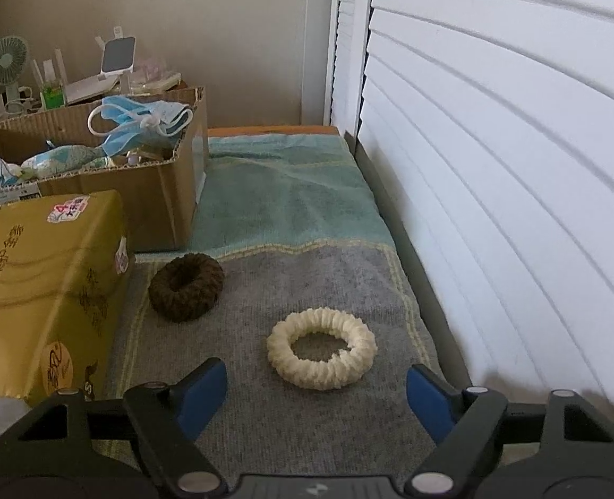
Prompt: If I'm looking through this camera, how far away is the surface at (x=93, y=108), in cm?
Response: Approximately 30.0 cm.

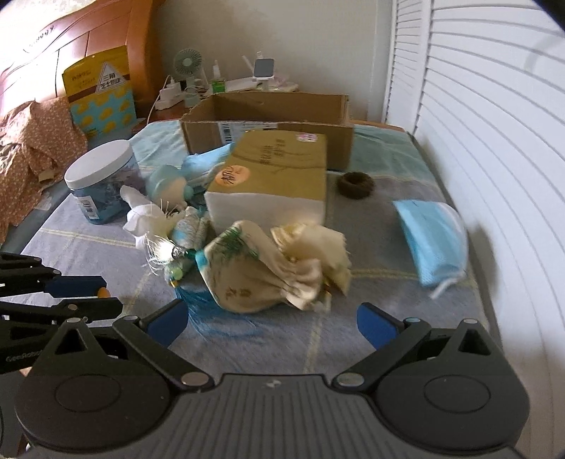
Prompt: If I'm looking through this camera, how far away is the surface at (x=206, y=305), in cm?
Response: Approximately 19.2 cm.

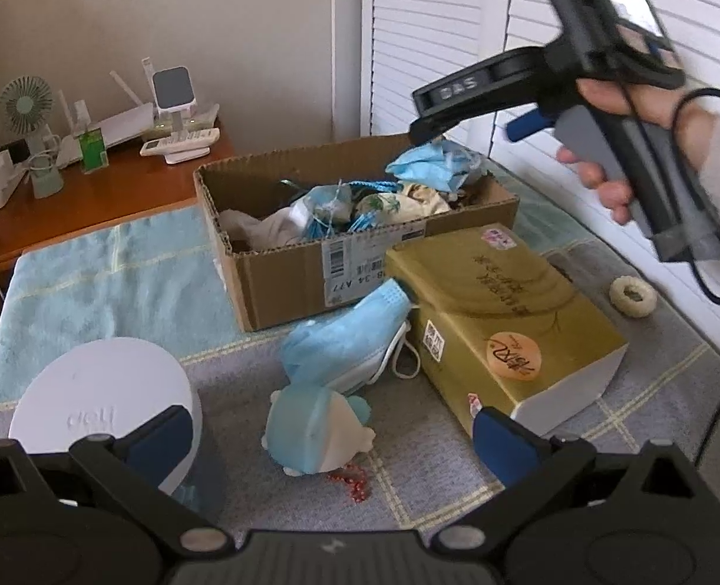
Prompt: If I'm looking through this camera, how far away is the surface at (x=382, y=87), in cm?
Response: Approximately 85.9 cm.

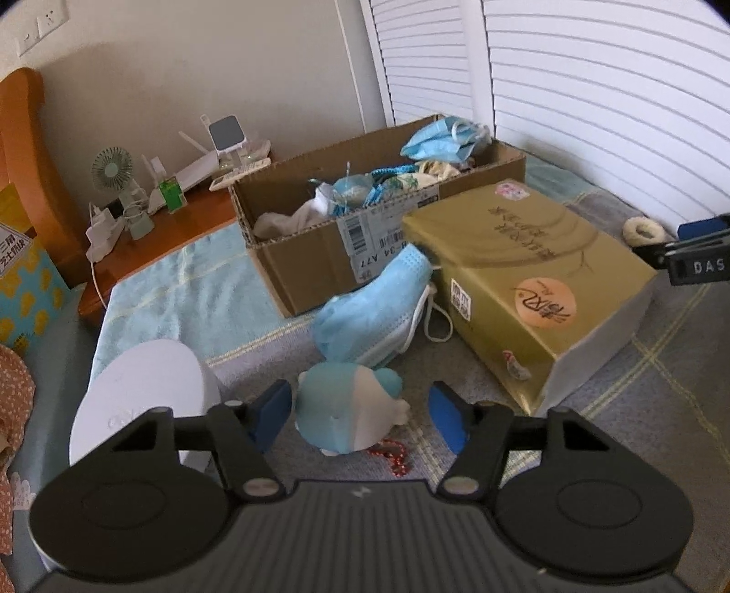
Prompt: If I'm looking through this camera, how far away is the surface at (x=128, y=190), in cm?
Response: Approximately 55.3 cm.

